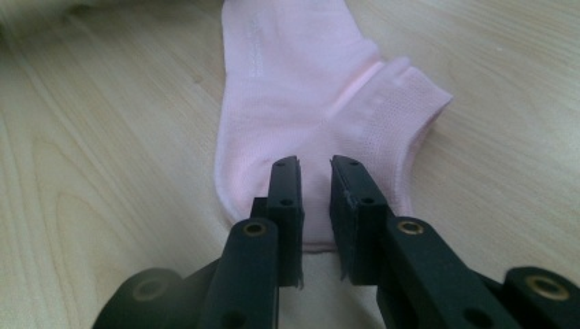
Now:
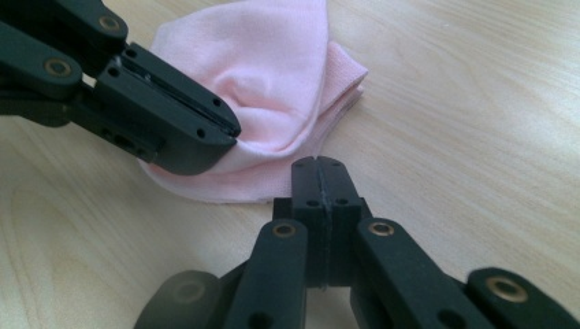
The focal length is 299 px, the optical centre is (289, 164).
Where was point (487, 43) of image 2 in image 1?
[546, 70]
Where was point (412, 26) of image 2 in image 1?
[464, 49]
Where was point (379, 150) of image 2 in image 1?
[434, 177]
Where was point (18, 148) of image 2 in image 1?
[64, 150]
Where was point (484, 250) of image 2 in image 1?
hidden
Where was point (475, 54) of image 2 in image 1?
[533, 81]
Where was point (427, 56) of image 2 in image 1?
[481, 81]
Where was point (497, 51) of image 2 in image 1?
[557, 79]
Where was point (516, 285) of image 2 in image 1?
on the gripper
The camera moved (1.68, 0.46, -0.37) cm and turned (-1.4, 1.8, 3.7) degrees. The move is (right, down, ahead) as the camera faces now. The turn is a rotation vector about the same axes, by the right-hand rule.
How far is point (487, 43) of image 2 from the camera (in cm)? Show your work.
In image 1: (546, 70)
Lens distortion: small
Corrected for the turn = (546, 70) rotated by (1.4, -1.8, -3.7) degrees = (526, 49)
Disparity in x = 526 - 487 = 39 px
Pixels from centre = 526 - 289 = 237 px
Depth = (focal length · move right - pixels from centre · move ahead) / disparity = (299 · 1.68 - 237 · (-0.37)) / 39 = (502.32 - (-87.69)) / 39 = 590.01 / 39 = 15.1 cm
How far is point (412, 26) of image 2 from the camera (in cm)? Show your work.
In image 1: (464, 49)
Lens distortion: small
Corrected for the turn = (464, 49) rotated by (1.4, -1.8, -3.7) degrees = (445, 32)
Disparity in x = 445 - 412 = 33 px
Pixels from centre = 445 - 289 = 156 px
Depth = (focal length · move right - pixels from centre · move ahead) / disparity = (299 · 1.68 - 156 · (-0.37)) / 33 = (502.32 - (-57.72)) / 33 = 560.04 / 33 = 17.0 cm
